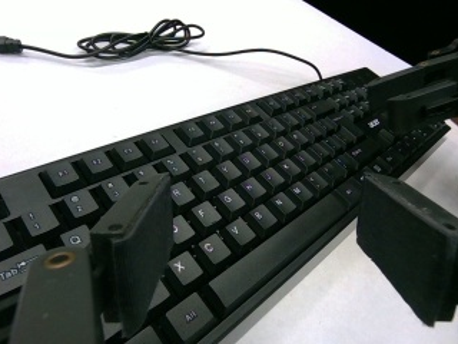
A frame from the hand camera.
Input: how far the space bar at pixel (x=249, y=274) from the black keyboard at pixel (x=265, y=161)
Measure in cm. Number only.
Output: 8.6
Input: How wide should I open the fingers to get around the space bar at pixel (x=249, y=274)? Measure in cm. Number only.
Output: 1.5
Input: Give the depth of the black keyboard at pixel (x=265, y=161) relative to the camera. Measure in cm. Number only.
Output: 21.9
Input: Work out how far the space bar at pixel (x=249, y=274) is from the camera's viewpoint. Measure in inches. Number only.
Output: 6.3
